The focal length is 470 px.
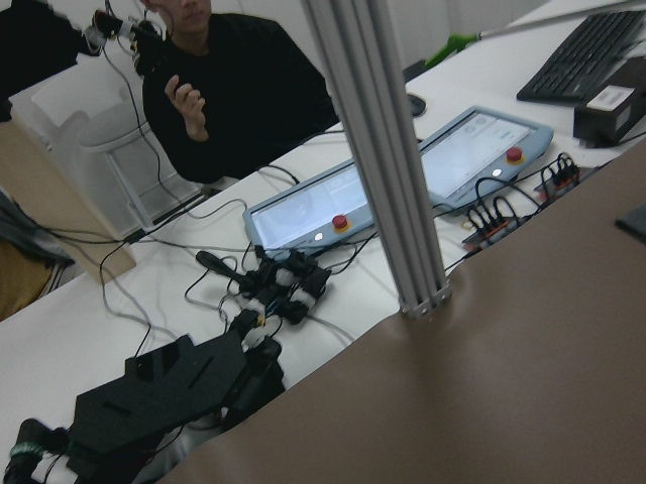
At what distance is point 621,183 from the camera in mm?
549

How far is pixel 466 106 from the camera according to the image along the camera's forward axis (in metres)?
0.952

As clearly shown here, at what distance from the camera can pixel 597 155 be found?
2.496 ft

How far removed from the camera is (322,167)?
0.959 meters

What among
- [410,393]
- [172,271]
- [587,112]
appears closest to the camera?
[410,393]

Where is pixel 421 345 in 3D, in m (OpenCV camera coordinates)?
(0.101, 0.104, 0.485)

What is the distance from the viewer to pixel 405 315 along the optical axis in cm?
50.6

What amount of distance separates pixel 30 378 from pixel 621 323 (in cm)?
89.2

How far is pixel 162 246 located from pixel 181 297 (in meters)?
0.145

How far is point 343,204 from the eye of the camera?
84.6cm

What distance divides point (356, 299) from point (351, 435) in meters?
0.286

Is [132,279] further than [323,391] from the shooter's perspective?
Yes

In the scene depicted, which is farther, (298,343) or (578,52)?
(578,52)

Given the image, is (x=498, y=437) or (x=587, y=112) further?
(x=587, y=112)

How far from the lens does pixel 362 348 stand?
1.658 ft

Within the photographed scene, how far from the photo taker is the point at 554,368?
16.69 inches

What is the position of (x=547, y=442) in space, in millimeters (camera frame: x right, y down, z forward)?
(185, 163, 386)

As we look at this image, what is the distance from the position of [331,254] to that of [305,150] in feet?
1.026

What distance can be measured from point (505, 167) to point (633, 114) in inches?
8.32

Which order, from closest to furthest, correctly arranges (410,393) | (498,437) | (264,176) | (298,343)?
1. (498,437)
2. (410,393)
3. (298,343)
4. (264,176)

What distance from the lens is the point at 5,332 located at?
91.6 cm

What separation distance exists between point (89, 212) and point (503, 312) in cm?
74.6

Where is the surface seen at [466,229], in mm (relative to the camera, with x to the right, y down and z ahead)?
(224, -24, 734)
